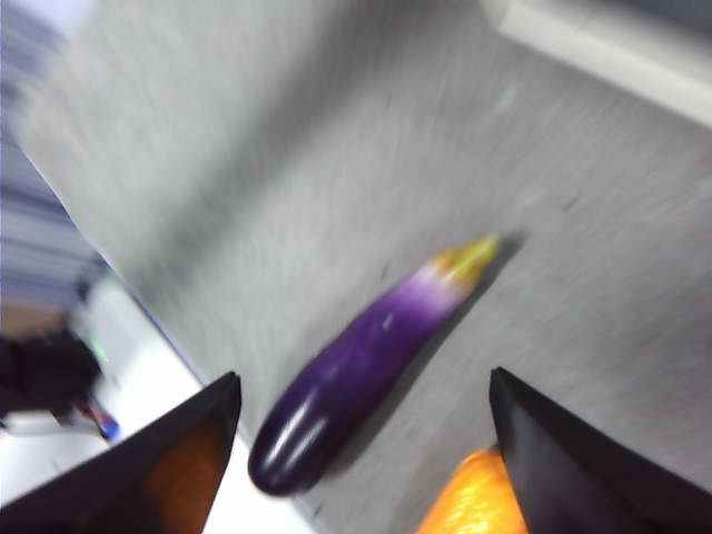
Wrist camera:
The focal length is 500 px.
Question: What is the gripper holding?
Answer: Nothing that can be seen

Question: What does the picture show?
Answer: A purple eggplant lies on a grey surface in front of a gripper's two dark fingers, with a shiny orange object partly visible at the bottom edge.

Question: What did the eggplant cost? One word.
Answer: Unknown

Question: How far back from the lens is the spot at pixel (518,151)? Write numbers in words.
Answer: thirty centimetres

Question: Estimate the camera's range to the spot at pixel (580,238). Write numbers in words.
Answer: twenty-eight centimetres

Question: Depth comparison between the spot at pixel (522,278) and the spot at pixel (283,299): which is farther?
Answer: the spot at pixel (283,299)

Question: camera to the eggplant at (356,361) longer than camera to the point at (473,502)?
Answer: yep

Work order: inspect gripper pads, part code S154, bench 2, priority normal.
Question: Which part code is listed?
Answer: The part code listed is S154.

